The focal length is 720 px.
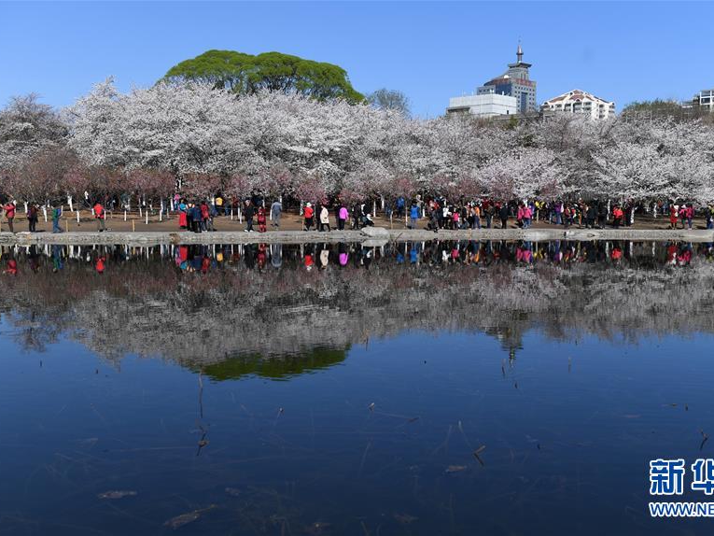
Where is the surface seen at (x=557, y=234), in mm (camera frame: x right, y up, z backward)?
(12493, 2064, -44432)

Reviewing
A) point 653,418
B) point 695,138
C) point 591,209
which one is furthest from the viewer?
point 695,138

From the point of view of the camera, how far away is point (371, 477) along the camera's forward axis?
7940 millimetres

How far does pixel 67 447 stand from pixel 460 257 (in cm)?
2422

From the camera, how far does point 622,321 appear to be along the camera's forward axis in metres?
16.6

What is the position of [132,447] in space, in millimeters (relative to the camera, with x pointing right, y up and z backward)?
(-2726, -2179, -8795)

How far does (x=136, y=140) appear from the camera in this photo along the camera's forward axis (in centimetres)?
5153

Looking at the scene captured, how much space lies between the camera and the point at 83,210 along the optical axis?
55.0 metres

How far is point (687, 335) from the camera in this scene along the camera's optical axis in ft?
49.8

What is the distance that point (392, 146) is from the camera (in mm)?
61721

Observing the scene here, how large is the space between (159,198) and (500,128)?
3894 centimetres

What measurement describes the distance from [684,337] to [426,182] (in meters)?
45.5

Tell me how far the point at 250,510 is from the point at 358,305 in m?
11.4

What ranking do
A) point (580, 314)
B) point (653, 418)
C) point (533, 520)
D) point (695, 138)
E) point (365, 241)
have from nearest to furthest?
point (533, 520) < point (653, 418) < point (580, 314) < point (365, 241) < point (695, 138)

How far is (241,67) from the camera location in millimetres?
76667

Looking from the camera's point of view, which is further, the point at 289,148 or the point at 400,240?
the point at 289,148

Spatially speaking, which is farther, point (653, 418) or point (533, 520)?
point (653, 418)

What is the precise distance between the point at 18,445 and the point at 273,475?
3.35 meters

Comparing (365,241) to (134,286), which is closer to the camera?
(134,286)

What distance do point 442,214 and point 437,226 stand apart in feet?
2.80

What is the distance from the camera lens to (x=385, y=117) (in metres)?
65.3

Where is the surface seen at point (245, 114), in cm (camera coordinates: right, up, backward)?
(-822, 1128, -5305)

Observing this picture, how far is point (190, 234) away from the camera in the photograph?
122ft
